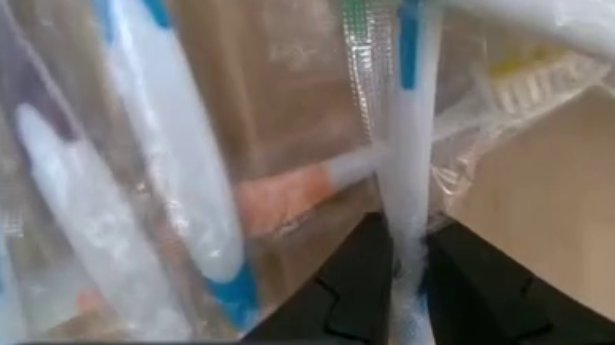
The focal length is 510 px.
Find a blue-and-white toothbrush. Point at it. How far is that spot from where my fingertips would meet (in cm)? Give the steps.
Where the fingertips would meet: at (413, 229), depth ≈ 10.9 cm
Blue-and-white toothbrush: at (148, 62), depth ≈ 10.2 cm
Ahead = object depth − fingertip depth = 10.2 − 10.9 = -0.7 cm
Right of the fingertips ≈ -5.4 cm
Down from the fingertips ≈ -3.4 cm
Straight-line distance = √(ahead² + right² + down²) = √((-0.7)² + (-5.4)² + (-3.4)²) = 6.4 cm
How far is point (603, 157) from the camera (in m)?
0.11
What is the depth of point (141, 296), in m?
0.11
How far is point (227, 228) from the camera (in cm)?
10.4
